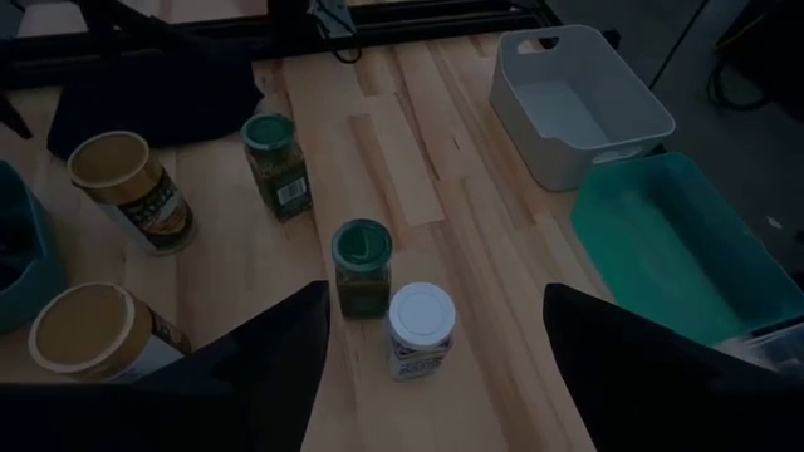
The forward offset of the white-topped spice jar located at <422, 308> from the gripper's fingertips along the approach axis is 14.4 cm.
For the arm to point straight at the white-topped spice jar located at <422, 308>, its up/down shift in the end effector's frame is 9.2 cm down.
